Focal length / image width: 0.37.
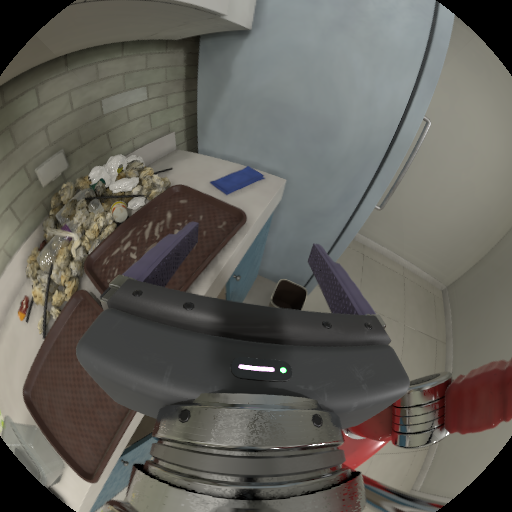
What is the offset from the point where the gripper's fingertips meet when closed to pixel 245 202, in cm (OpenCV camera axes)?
(-3.2, -15.3, 36.8)

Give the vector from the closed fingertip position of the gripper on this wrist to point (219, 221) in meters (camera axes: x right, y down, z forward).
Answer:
(-0.100, -0.080, 0.302)

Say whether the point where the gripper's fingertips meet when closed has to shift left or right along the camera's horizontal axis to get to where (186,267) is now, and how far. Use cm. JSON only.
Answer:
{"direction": "left", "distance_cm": 15.9}

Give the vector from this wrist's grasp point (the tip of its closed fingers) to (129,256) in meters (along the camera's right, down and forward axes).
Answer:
(-0.322, 0.016, 0.199)

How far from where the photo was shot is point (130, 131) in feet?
1.675

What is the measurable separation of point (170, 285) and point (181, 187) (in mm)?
351

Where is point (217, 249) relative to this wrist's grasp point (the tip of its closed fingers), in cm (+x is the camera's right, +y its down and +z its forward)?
(-8.8, 0.0, 22.2)

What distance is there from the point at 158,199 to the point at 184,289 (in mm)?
336

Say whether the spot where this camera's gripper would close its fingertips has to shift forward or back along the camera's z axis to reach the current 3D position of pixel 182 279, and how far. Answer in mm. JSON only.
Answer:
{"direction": "forward", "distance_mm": 186}

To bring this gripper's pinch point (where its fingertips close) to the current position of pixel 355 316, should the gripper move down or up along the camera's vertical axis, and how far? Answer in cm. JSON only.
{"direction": "down", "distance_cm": 4.5}

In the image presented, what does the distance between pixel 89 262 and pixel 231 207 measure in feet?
1.425

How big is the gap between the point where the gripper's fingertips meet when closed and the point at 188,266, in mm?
262

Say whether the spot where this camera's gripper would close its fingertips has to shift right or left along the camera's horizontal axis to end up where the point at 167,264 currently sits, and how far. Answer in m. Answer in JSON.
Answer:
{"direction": "left", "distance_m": 0.063}

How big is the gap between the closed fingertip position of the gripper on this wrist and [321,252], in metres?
0.072

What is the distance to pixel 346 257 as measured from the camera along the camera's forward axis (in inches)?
66.98

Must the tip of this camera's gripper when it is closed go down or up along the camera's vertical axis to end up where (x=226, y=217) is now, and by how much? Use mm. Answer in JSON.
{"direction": "up", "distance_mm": 94}

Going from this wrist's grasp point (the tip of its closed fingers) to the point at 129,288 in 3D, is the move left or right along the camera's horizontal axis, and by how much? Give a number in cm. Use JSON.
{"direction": "left", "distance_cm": 5.5}

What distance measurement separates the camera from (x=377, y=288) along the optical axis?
1530mm

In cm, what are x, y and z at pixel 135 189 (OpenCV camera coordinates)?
(-39.2, -21.6, 50.1)

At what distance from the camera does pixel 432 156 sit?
2.883 feet
